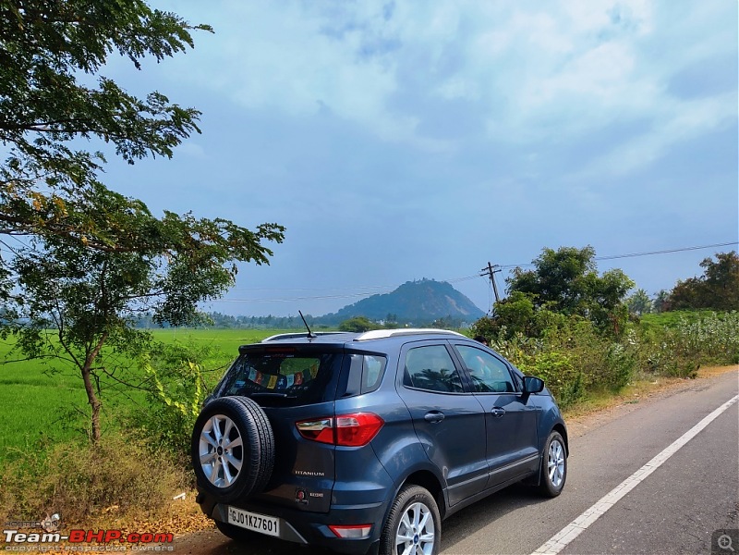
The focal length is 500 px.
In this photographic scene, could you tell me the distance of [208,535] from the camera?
14.1 ft

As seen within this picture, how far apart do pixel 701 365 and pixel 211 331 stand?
20.4 m

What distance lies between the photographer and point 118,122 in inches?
213

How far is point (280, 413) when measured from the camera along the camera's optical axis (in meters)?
3.31

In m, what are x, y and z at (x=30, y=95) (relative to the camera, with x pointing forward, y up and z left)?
(4.73, 1.73, 3.24)

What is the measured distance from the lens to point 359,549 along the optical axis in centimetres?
306

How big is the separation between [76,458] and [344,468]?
2.91 meters

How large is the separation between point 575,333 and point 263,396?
39.3 ft

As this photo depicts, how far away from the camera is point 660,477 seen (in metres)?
5.62

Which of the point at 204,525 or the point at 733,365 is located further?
the point at 733,365

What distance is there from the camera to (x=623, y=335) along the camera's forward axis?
57.3ft

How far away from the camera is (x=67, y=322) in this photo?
17.8ft

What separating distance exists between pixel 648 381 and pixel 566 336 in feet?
14.0

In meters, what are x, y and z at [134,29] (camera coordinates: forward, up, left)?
(5.28, 2.64, 2.50)

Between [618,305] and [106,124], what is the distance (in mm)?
21391

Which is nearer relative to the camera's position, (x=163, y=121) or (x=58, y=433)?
(x=163, y=121)

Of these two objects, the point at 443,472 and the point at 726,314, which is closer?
the point at 443,472

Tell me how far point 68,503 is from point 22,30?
13.7 feet

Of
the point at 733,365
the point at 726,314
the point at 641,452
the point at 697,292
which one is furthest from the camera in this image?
the point at 697,292

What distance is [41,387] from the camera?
17.6 m

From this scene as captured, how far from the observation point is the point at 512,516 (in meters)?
4.63

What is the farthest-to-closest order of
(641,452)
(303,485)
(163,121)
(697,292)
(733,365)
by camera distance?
(697,292), (733,365), (641,452), (163,121), (303,485)

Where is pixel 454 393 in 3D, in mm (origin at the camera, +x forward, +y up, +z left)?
(4035, -943, -688)
